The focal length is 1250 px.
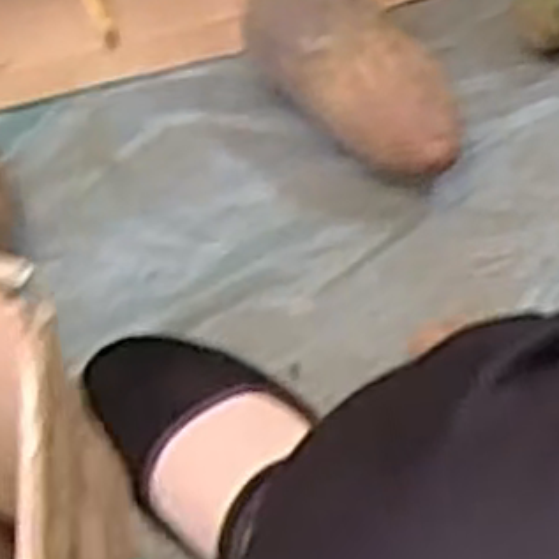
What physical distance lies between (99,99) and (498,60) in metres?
0.242

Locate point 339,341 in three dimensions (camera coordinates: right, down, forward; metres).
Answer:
(0.032, 0.032, 0.663)

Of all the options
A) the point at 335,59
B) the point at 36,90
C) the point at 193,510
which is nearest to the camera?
the point at 193,510

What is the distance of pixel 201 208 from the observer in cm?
70.2

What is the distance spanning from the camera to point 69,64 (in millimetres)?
750

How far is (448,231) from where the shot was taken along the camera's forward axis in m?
0.698

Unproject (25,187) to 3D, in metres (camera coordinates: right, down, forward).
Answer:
(-0.142, -0.052, 0.709)

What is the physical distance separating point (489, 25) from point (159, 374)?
1.036 feet

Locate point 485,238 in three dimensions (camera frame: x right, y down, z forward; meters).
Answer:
(0.116, -0.023, 0.696)

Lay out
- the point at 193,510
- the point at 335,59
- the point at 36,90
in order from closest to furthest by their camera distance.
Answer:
the point at 193,510 < the point at 335,59 < the point at 36,90

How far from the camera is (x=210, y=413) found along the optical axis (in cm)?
58.5

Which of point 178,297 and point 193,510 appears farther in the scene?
point 178,297

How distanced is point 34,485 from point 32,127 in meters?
0.507

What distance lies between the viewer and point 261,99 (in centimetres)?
73.9

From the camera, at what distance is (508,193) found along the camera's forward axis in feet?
2.328

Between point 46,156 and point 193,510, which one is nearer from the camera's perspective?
point 193,510

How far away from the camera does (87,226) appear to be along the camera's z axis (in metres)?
0.702

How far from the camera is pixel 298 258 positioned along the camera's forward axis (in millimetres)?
687

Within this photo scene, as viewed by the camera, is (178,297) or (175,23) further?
(175,23)

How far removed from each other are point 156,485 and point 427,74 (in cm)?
27.1

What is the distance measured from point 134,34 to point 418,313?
0.833 feet

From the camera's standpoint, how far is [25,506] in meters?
0.251

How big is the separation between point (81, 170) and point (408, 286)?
0.648 ft
